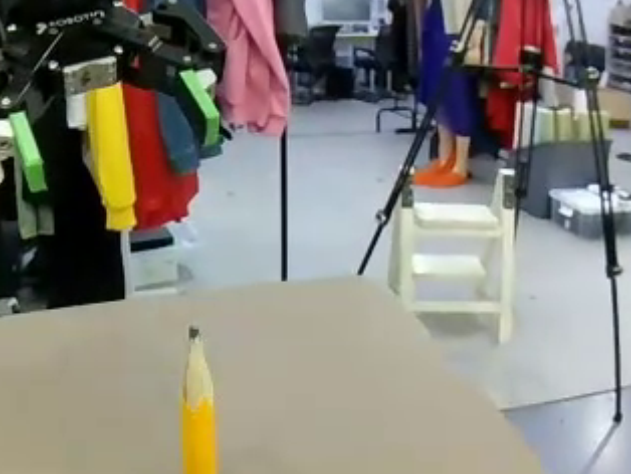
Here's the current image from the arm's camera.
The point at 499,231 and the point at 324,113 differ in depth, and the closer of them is the point at 499,231.
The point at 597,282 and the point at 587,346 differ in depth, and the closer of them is the point at 587,346.
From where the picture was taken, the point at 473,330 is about 2.88 metres away.
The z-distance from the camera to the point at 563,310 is 3.05 metres.
